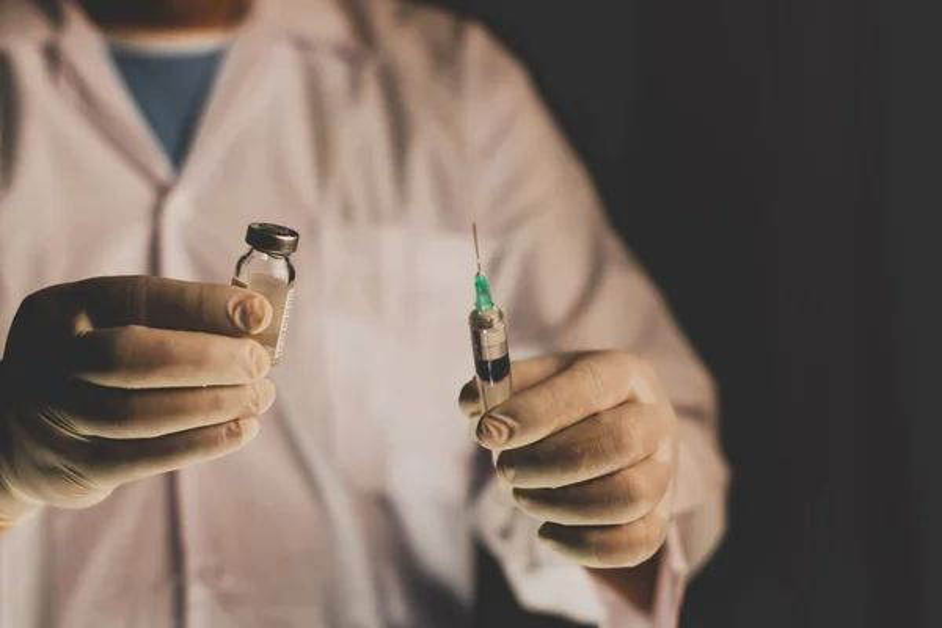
**Question:** how wide would u say the glass vial at (270, 277) is
In inches, please. No need to be exact.
**Answer:** approximately 1 inch

**Question:** Judging by the image, how wide do you think the latex glove at (587, 454) is, in inches? No need to be exact.
**Answer:** approximately 4 inches

**Question:** Measure longest side of the glass vial at (270, 277). In inches, please. No need to be exact.
**Answer:** approximately 2 inches

**Question:** How far is the glass vial at (270, 277) located from the syringe at (489, 343), in inches? No need to be exact.
**Answer:** approximately 4 inches

**Question:** Please check if the syringe at (489, 343)'s width goes beyond 1 inch. Yes or no?
**Answer:** no

